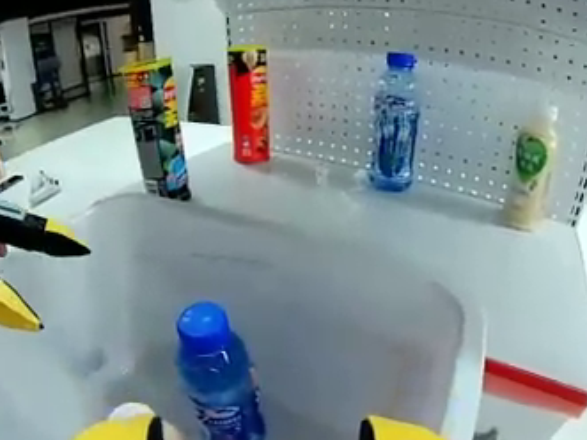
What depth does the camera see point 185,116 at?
178.0 cm.
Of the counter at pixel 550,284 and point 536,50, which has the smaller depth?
The counter at pixel 550,284.
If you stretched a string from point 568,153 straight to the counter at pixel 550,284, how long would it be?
23.6 cm.
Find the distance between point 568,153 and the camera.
45.3 cm.
